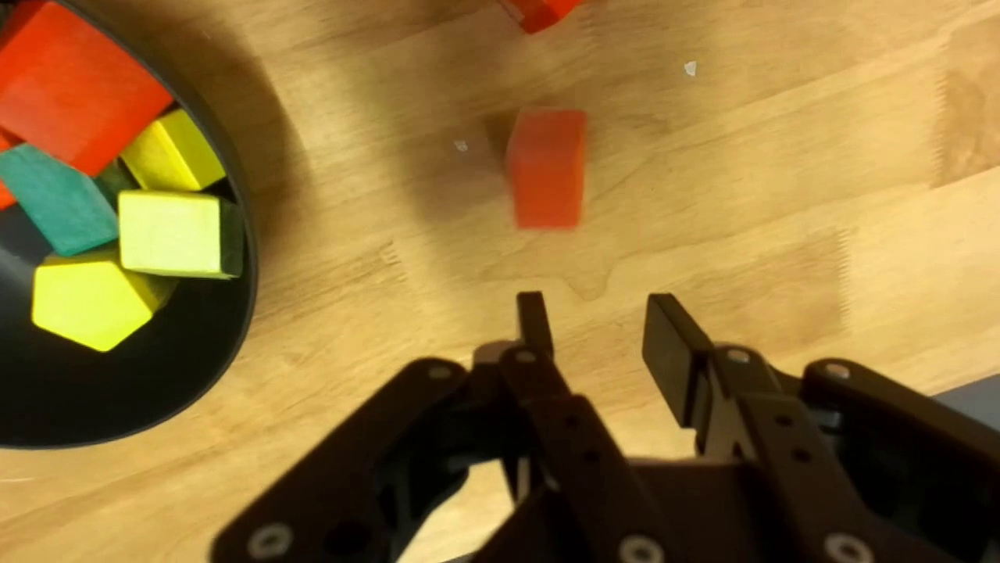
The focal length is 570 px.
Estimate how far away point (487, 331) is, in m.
0.30
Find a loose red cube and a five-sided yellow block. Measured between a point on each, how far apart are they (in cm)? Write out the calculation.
Loose red cube: at (548, 169), depth ~ 21.4 cm
Five-sided yellow block: at (91, 304), depth ~ 21.3 cm
Difference in the image plane ~ 17.7 cm
Depth difference = 21.4 - 21.3 = 0.1 cm
Total distance = sqrt(difference in the image plane**2 + depth difference**2) = sqrt(17.7**2 + 0.1**2) = 17.7 cm
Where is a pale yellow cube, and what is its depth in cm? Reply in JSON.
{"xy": [168, 233], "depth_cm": 20.6}
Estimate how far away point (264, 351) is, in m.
0.29
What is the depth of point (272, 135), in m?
0.24
